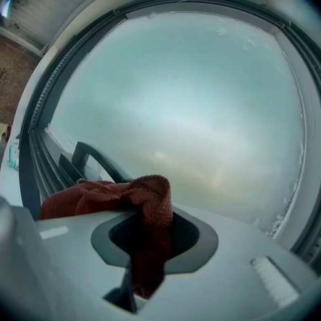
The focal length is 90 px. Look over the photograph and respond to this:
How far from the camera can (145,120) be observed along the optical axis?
0.438 ft

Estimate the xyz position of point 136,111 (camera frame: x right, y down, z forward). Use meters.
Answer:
(-0.037, -0.077, 0.137)

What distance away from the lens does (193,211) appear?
0.120 meters

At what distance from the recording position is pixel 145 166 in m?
0.133

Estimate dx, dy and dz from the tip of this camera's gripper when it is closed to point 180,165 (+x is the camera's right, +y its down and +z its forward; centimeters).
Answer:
(3.7, -4.2, 1.5)

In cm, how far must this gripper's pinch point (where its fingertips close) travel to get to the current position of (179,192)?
3.9

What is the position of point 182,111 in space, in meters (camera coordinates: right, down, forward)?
(0.032, -0.069, 0.122)

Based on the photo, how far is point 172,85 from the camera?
124 millimetres

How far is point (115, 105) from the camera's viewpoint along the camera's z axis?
0.480 ft

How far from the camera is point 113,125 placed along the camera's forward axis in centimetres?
14.6

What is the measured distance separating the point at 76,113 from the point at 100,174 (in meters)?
0.191

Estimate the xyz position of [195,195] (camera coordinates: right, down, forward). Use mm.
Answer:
(47, 47, 118)

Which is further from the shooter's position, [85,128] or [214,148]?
[85,128]

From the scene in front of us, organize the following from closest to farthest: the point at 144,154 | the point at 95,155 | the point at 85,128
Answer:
the point at 95,155 → the point at 144,154 → the point at 85,128

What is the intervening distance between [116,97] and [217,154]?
7.74 inches

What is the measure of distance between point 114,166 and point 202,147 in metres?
0.107

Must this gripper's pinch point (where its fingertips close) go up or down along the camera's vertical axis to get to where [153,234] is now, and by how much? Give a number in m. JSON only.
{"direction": "down", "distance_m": 0.021}

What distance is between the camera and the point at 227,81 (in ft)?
0.343

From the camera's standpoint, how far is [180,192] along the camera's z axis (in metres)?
0.122

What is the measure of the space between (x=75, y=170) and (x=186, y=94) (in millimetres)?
205

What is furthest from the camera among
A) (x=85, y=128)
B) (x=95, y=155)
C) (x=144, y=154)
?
(x=85, y=128)

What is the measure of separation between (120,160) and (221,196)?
0.511ft

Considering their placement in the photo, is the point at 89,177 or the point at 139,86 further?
the point at 139,86

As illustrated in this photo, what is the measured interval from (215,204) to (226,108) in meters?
0.134

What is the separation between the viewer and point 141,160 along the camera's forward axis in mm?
134

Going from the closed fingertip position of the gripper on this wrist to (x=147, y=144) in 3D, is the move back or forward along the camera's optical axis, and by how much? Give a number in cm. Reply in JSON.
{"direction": "forward", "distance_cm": 2.4}

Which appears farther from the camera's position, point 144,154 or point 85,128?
point 85,128
